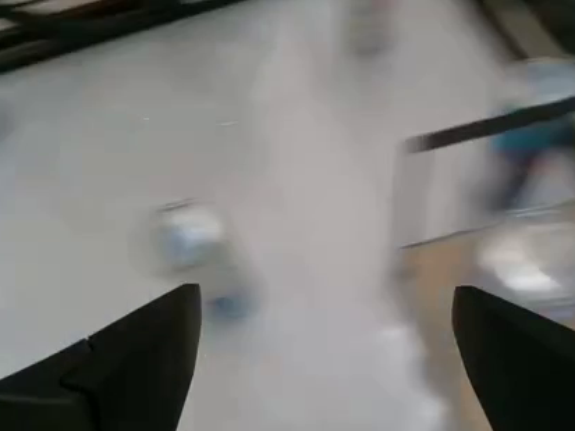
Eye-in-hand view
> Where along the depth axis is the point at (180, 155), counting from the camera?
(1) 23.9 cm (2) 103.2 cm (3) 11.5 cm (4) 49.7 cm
4
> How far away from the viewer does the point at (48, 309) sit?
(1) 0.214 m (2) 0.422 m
2
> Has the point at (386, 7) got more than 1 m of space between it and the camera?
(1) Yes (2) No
2
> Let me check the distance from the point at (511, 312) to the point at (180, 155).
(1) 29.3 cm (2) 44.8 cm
2
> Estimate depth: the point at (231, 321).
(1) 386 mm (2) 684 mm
1
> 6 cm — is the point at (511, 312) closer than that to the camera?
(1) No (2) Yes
1
